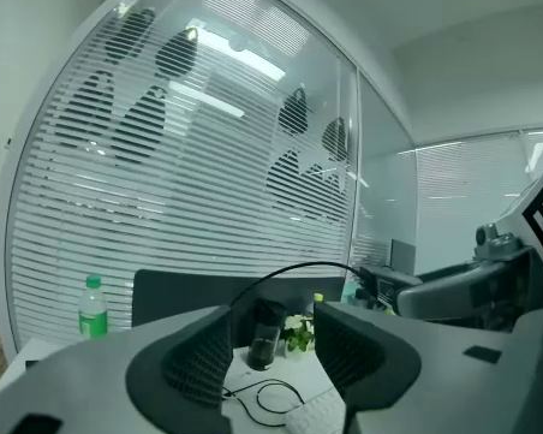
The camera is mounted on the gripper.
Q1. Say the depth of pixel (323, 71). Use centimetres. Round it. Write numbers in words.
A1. eighty-three centimetres

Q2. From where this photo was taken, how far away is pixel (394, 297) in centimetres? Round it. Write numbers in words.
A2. thirteen centimetres

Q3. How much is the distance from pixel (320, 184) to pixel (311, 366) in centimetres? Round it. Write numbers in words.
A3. seventy centimetres

